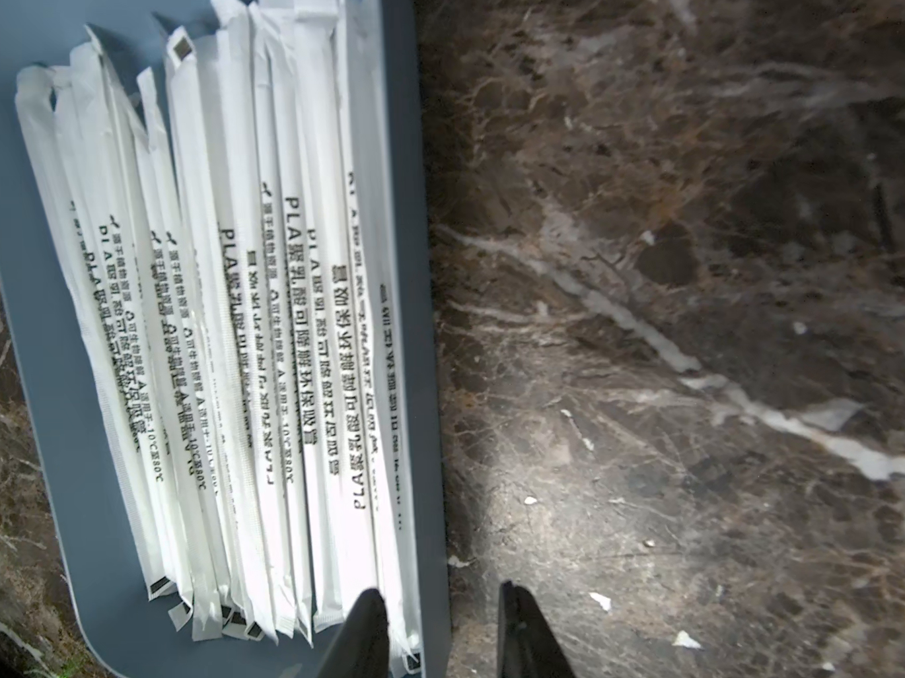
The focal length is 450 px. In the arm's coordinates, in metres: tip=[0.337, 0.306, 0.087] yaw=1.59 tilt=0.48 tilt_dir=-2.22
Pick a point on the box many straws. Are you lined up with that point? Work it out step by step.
Box many straws: at (236, 327)
Where the gripper would land: (517, 465)
Gap right in the picture ~ -0.116 m
Gap up in the picture ~ 0.042 m
Picture right, in the arm's axes = (cos(yaw), sin(yaw)) = (cos(1.59), sin(1.59)) = (-0.019, 1.000)
Picture up, in the arm's axes = (-sin(yaw), cos(yaw)) = (-1.000, -0.019)
Move = gap right * picture right + gap up * picture up = -0.116 * (-0.019, 1.000) + 0.042 * (-1.000, -0.019) = (-0.040, -0.117) m
New position = tip + move = (0.337, 0.306) + (-0.040, -0.117) = (0.297, 0.189) m
Distance to move = sqrt((-0.040)**2 + (-0.117)**2) = 0.124 m
Lined up (within 0.02 m)? 0.124 >= 0.02, so no
